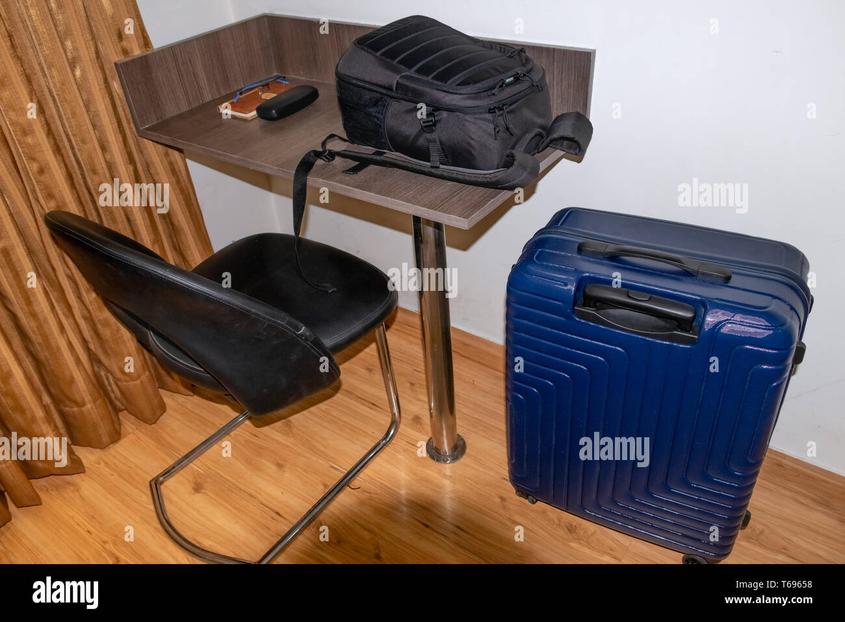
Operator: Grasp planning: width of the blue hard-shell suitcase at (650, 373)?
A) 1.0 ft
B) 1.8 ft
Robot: B
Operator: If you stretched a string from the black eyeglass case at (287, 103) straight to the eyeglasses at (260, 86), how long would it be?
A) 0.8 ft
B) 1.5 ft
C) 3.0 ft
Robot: A
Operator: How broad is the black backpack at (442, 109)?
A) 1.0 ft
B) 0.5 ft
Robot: A
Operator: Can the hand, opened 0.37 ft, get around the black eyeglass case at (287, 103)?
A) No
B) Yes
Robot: B
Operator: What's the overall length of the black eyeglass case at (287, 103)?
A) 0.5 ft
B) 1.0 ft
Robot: A
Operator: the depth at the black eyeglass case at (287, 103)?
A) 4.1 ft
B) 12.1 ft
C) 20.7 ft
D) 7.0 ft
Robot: D
